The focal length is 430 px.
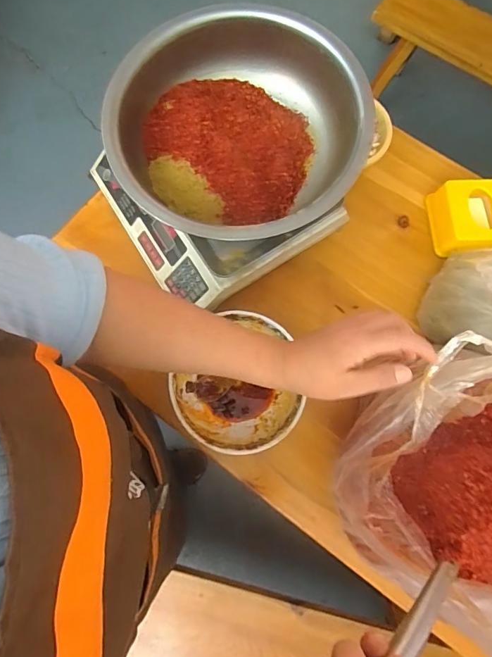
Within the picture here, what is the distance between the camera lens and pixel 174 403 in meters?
0.63

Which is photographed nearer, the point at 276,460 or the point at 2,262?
the point at 2,262

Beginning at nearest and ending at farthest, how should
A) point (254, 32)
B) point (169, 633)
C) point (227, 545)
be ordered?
point (254, 32), point (169, 633), point (227, 545)

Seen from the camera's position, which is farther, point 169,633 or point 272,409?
point 169,633

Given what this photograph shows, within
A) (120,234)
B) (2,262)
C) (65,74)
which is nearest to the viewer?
(2,262)

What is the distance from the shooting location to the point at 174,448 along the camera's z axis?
1354mm

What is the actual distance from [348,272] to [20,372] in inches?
23.27

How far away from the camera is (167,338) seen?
1.333 ft

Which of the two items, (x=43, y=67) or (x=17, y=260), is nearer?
(x=17, y=260)

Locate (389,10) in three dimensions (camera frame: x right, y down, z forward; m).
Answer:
(0.436, -0.963, 1.161)

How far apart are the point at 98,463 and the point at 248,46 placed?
60.5cm

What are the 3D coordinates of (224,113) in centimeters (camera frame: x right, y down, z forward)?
(-3.2, -32.6, 60.2)

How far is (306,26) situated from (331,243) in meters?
0.34

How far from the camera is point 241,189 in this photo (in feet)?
1.94

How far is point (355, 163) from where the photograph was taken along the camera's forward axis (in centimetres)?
52.5

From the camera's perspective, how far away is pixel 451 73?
1561mm

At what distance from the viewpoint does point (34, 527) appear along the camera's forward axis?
22.3 centimetres

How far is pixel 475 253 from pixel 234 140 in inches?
16.74

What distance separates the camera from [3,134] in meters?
1.51

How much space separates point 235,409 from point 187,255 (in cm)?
24.8

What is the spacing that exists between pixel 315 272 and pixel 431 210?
0.24 m

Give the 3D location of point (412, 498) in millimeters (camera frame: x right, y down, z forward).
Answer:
(214, 211, 588)

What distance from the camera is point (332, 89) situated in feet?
1.92
